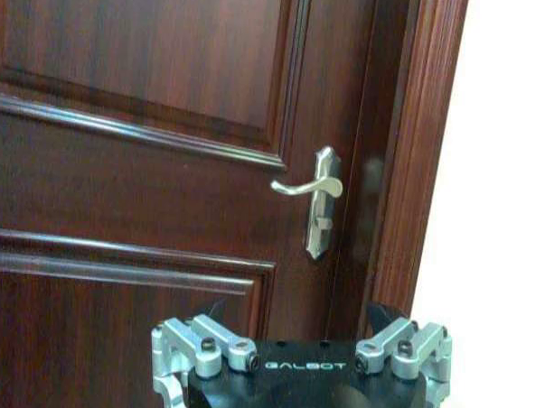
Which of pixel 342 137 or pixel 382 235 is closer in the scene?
pixel 382 235

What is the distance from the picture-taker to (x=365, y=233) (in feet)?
1.510

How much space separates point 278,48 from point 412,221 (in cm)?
28.6

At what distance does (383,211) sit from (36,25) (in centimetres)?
51.3

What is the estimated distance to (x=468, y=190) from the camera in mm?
463

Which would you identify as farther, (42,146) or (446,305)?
(446,305)

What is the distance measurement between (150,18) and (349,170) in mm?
353

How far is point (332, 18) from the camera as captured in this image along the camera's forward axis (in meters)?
0.481

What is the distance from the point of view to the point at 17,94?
0.407m

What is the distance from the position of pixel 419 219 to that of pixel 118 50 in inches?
18.46

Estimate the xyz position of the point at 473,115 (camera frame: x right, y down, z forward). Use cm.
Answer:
(31.3, -10.4, 45.0)

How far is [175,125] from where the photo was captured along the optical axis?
1.484ft

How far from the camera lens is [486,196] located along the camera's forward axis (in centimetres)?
47.0

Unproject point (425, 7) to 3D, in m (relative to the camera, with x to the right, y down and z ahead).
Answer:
(0.212, -0.204, 0.403)

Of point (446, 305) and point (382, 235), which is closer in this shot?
point (382, 235)

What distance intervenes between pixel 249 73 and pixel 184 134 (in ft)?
0.400

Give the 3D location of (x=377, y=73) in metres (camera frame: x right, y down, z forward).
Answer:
(0.169, -0.157, 0.470)

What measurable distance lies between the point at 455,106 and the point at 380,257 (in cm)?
21.1

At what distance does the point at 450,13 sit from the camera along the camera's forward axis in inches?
15.77

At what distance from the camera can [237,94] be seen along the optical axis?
18.36 inches

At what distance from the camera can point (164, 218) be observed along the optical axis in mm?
461
